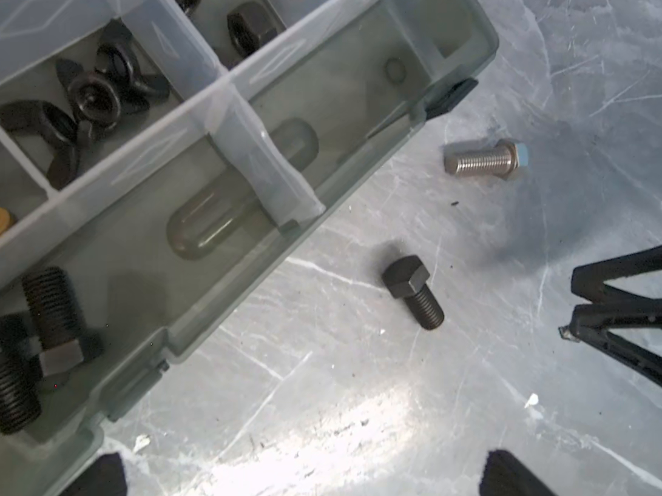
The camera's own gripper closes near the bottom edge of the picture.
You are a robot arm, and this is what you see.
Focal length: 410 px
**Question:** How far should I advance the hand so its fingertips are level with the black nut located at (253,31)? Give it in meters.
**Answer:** 0.157 meters

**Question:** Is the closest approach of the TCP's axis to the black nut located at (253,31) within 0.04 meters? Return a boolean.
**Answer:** false

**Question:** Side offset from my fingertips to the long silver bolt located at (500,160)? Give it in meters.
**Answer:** 0.129 meters right

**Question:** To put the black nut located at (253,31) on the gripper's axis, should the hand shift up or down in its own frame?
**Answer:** up

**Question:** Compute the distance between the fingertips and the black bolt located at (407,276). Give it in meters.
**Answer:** 0.145 meters

